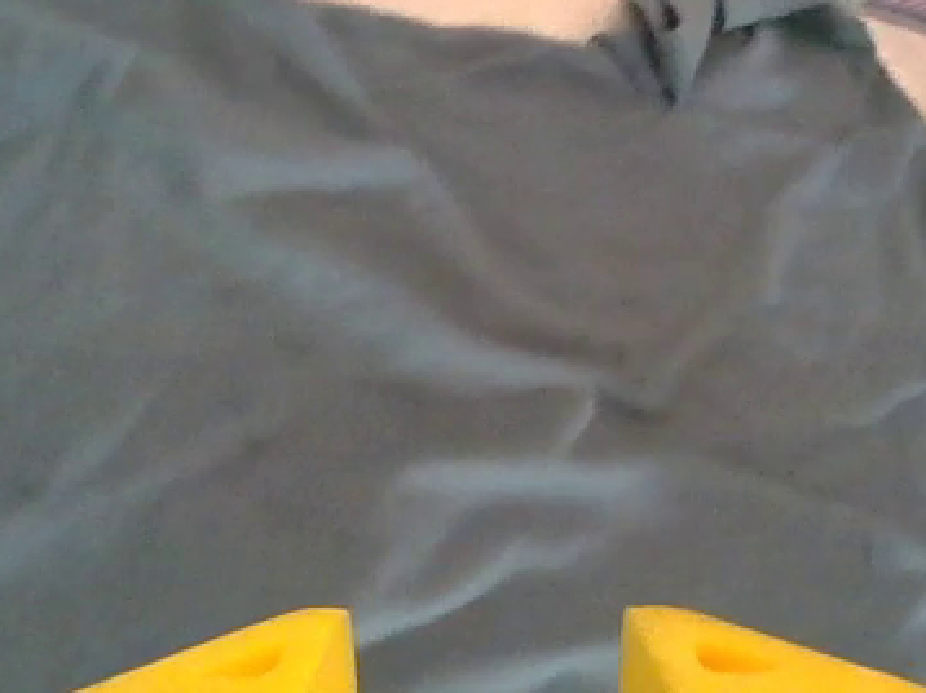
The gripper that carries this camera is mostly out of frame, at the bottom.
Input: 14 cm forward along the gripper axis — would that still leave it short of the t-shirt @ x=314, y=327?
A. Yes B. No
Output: A
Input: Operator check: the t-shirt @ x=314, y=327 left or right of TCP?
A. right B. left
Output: B
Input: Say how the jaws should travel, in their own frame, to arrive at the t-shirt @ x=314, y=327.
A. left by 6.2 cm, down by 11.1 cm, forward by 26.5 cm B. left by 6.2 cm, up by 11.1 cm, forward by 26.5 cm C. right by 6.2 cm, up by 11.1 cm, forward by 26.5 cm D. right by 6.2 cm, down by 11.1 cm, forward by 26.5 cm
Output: A
